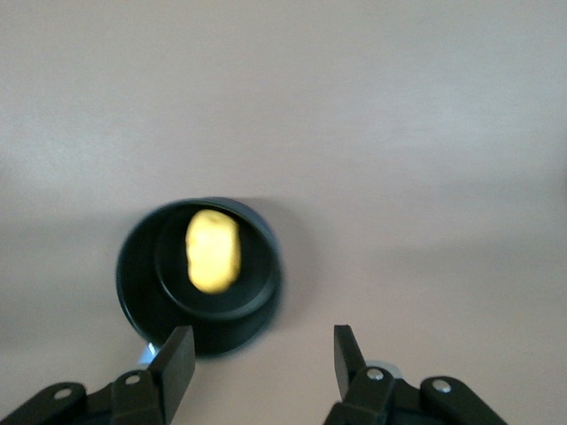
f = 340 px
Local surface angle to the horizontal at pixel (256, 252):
5 degrees
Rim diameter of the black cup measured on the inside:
0.161 m
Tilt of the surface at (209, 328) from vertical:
13 degrees
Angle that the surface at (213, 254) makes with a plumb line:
82 degrees
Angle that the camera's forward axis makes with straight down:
8 degrees
